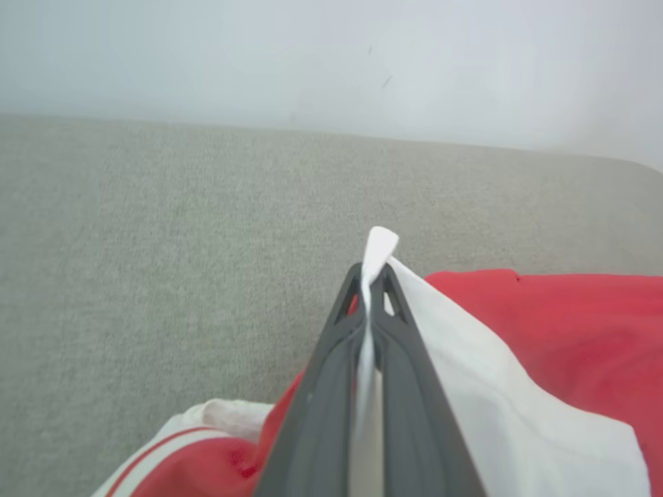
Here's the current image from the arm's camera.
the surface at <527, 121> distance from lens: 547 mm
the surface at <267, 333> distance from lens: 174 mm
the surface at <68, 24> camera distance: 360 mm
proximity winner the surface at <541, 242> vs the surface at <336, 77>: the surface at <541, 242>
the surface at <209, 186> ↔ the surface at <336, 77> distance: 289 mm
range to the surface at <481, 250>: 245 mm
